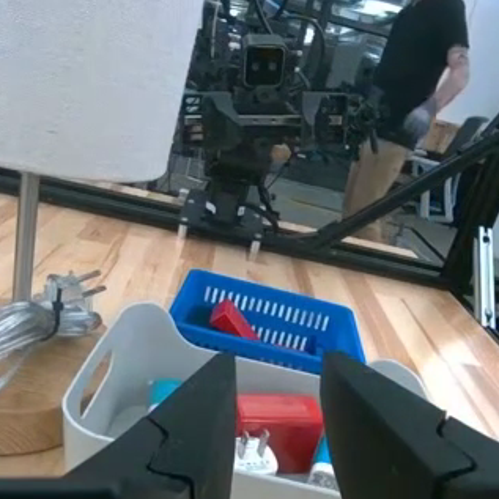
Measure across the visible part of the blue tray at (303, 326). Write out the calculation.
Actual size ≈ 15.9 cm
Edge pixels: (173, 301), (361, 348)
Size in pixels = sqrt((361 - 173)^2 + (348 - 301)^2) = 194 px
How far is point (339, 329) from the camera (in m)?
0.47
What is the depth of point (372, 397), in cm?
8.1
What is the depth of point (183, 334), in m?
0.38
